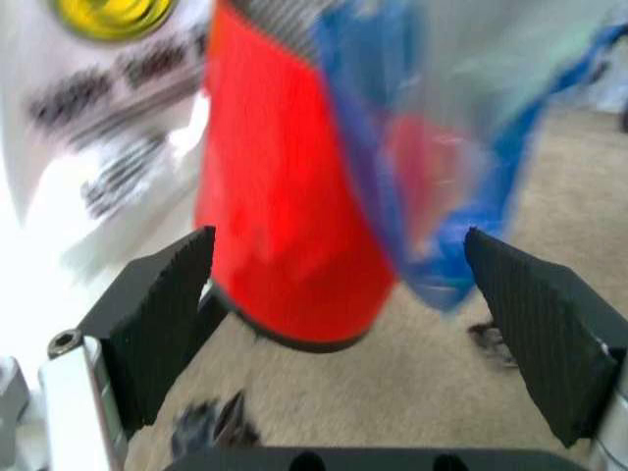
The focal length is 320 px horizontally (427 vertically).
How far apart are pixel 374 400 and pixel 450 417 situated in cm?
9.2

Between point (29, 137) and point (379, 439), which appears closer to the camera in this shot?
point (29, 137)

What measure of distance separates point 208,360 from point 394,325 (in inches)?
11.28

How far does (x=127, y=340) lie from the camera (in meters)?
0.073

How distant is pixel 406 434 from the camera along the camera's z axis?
0.379 metres

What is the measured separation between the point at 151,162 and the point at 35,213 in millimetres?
115

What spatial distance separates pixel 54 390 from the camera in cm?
6.1

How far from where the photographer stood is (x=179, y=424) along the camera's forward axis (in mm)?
432

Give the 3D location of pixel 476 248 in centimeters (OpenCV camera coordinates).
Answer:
(6.3, 0.3, 12.3)

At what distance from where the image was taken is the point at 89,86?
0.309 m

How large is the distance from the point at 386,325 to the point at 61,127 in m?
0.430

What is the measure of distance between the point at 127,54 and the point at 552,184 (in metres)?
0.714

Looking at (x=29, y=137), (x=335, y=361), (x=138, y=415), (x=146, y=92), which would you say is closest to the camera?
(x=138, y=415)

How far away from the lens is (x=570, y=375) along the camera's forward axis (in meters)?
0.080

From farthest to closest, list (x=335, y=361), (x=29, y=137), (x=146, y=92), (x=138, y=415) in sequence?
(x=335, y=361), (x=146, y=92), (x=29, y=137), (x=138, y=415)

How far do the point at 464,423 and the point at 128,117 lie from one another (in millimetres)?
460

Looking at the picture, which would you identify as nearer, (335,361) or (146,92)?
(146,92)

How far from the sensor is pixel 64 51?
0.291m

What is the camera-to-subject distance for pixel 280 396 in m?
0.436

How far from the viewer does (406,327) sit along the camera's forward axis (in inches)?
18.57

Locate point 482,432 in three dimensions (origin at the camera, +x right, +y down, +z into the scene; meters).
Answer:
(0.195, 0.167, 0.366)

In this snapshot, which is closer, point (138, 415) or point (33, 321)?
point (138, 415)

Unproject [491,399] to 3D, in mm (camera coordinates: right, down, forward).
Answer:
(217, 147, 386)
